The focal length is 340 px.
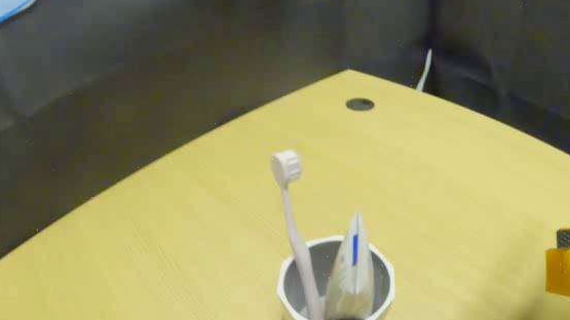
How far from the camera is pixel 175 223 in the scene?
45.1 cm

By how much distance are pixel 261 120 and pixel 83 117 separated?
0.351 meters

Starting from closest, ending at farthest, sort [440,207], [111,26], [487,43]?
1. [440,207]
2. [111,26]
3. [487,43]

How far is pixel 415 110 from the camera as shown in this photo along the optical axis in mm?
646

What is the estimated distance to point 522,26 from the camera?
0.623 metres

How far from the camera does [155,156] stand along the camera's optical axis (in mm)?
601

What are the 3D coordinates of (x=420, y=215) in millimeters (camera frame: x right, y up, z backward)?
(179, -79, -401)

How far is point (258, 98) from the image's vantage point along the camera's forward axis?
0.707m

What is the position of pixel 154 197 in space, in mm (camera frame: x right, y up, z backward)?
(-215, -66, -509)

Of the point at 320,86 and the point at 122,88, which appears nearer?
the point at 122,88

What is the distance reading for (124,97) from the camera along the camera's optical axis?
0.536 m

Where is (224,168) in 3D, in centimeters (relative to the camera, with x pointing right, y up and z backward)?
(-10.2, -1.6, -55.0)

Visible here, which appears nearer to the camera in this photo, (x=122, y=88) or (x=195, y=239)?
(x=195, y=239)

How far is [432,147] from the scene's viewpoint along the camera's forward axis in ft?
1.726

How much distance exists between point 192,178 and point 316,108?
317mm

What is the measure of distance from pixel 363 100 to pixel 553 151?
1.394 ft

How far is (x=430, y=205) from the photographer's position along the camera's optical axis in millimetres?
413

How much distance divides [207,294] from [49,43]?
0.516 m

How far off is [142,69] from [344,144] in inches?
15.54

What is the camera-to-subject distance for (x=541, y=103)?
2.231ft

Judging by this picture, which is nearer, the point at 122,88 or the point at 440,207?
the point at 440,207

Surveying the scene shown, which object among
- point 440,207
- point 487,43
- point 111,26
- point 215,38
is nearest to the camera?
point 440,207

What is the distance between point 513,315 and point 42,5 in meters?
0.820
